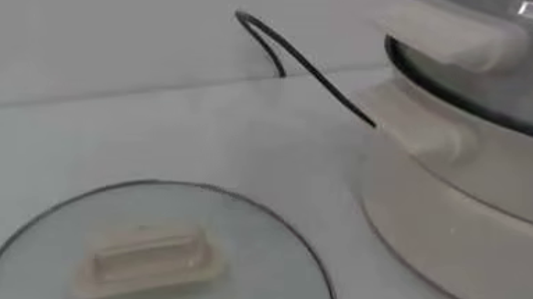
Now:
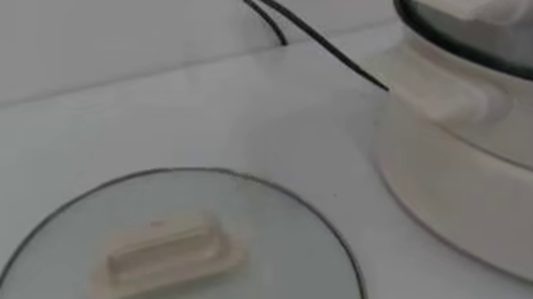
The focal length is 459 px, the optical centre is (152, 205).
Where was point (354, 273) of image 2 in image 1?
[328, 295]
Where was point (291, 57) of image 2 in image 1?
[288, 88]
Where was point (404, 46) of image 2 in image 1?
[391, 85]
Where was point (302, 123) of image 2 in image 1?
[292, 150]
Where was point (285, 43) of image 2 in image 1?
[284, 75]
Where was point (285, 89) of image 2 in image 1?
[279, 117]
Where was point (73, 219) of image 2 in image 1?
[63, 220]
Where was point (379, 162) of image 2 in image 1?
[361, 193]
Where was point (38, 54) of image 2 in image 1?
[44, 61]
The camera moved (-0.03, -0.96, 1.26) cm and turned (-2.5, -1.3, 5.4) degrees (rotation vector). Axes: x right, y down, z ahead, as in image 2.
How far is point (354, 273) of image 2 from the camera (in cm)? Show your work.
In image 1: (328, 295)
Lens distortion: small
Corrected for the turn = (328, 295) rotated by (2.5, 1.3, -5.4) degrees = (346, 258)
Disparity in y = 258 − 273 = -15 px
Pixels from centre = 258 − 205 = 53 px
Depth = (focal length × move down − pixels from centre × move ahead) ÷ disparity = (459 × (-0.96) − 53 × 1.26) ÷ (-15) = (-440.64 − 66.78) ÷ (-15) = -507.42 ÷ (-15) = 33.8 cm
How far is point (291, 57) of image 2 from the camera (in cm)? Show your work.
In image 1: (288, 88)
Lens distortion: small
Corrected for the turn = (288, 88) rotated by (2.5, 1.3, -5.4) degrees = (288, 52)
Disparity in y = 52 − 57 = -5 px, too small to triangulate
Estimated depth ≈ 58.7 cm
